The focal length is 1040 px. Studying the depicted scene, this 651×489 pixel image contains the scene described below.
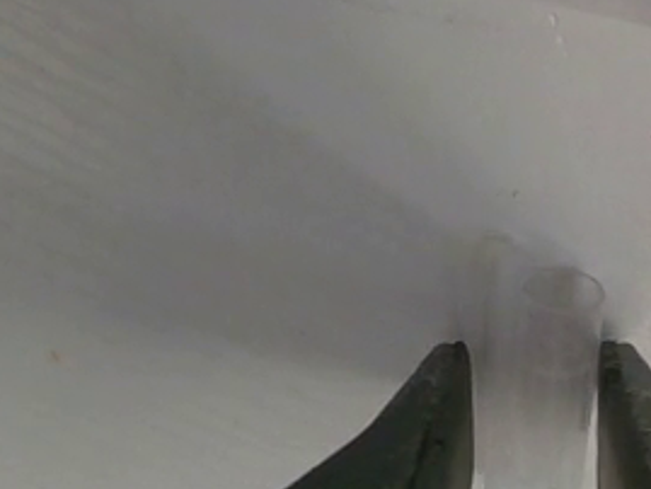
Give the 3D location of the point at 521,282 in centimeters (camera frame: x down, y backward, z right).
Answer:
(0.5, -14.2, 2.7)

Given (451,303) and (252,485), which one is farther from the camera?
(252,485)

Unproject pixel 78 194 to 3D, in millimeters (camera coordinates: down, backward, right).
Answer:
(-7, -147, -32)

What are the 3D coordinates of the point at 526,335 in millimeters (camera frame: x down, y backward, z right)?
(13, -146, 29)

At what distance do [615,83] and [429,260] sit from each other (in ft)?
0.116

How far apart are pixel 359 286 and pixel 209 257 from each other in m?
0.021

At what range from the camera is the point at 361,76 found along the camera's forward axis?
0.131m

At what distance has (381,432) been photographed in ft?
0.354

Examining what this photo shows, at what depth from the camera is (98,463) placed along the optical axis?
6.72 inches

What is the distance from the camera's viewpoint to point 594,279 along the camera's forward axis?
5.48 inches

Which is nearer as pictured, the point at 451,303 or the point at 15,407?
the point at 451,303

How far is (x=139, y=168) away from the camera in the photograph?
5.65 inches

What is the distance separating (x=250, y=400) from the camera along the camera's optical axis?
16.0 cm

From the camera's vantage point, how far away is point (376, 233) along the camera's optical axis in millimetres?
142

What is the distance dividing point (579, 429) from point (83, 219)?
7.6cm

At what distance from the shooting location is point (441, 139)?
0.437 ft

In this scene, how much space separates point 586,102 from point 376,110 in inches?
1.05

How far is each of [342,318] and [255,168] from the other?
0.082 feet

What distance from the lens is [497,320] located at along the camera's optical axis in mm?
145

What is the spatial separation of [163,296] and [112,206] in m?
0.015
